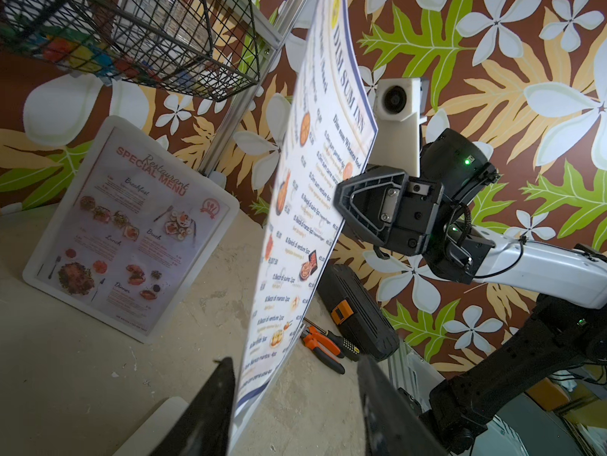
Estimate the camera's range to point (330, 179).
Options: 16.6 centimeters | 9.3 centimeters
16.6 centimeters
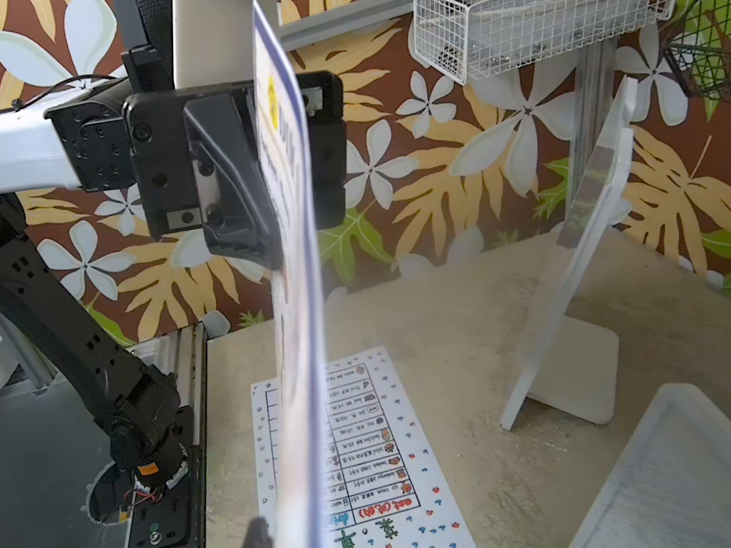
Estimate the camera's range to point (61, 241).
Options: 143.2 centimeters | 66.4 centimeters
66.4 centimeters
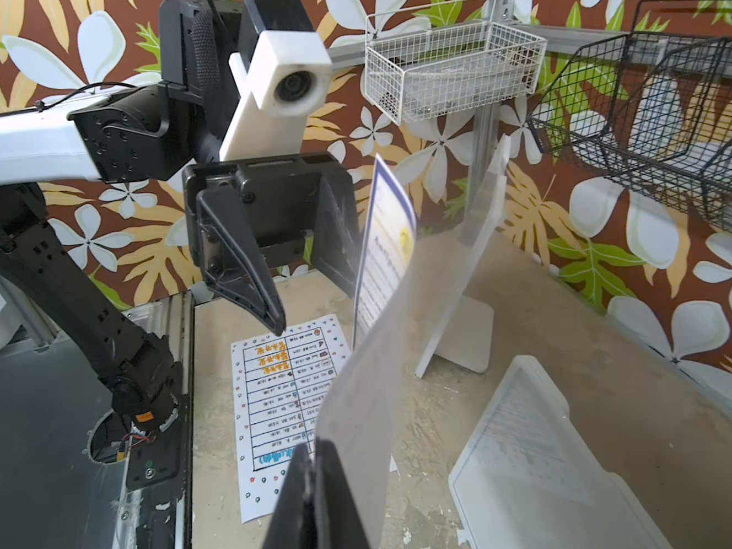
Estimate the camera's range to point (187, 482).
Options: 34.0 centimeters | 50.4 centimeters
50.4 centimeters
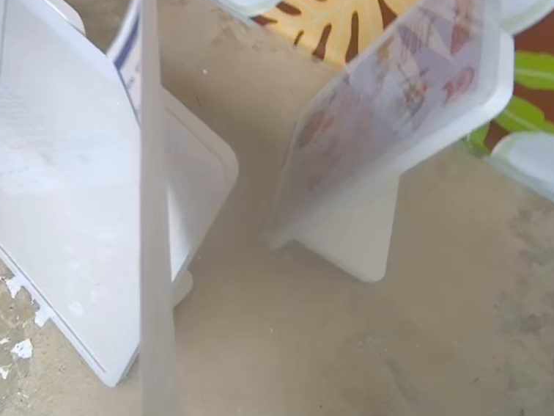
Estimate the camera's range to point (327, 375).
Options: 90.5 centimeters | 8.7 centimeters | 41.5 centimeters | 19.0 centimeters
41.5 centimeters
